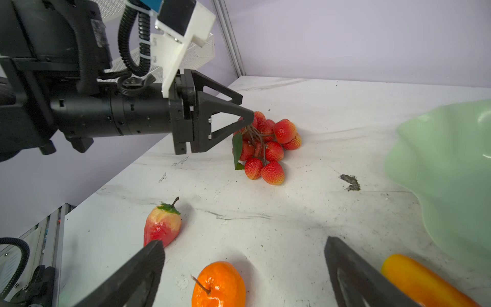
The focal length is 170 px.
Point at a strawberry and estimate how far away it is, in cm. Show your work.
Position in the image: (162, 226)
Edge pixels: (146, 220), (181, 222)
Size in the image = sqrt((181 - 146)^2 + (222 - 220)^2) = 35 px
Real size: about 5.5 cm
Depth = focal length * real size / size in the image = 170 * 5.5 / 35 = 26.7 cm
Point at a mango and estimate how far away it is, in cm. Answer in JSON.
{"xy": [419, 281], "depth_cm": 14.3}
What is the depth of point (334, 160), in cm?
29.5
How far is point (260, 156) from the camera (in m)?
0.313
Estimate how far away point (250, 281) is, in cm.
21.7
